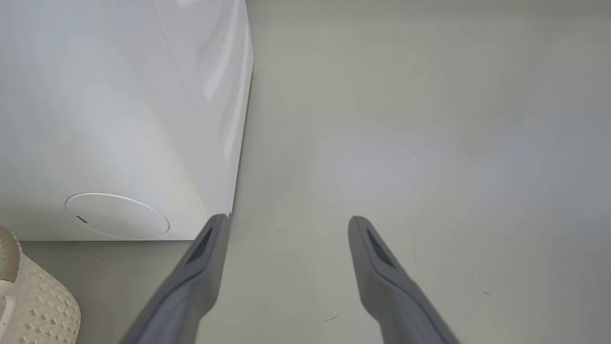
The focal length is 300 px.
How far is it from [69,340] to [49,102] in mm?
256

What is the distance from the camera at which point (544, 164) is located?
1.502 feet

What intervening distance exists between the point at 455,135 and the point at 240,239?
360 mm

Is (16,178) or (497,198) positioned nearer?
(16,178)

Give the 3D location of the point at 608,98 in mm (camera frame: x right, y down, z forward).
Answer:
(516, -126, 545)

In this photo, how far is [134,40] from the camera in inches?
6.23

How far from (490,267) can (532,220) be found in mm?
95

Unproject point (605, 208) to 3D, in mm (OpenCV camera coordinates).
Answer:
(384, 47, 411)

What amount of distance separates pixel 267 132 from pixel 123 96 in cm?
32.2

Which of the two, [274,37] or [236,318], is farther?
[274,37]

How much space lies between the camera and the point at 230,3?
1.270 feet

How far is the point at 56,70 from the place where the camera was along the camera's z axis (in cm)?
16.1

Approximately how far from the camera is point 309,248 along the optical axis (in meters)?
0.376

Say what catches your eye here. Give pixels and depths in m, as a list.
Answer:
- washer (69,76): 0.165 m

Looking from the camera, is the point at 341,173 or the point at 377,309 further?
the point at 341,173

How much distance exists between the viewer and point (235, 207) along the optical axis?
1.341 ft

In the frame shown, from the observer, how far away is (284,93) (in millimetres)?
557

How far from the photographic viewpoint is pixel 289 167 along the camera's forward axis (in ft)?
1.489
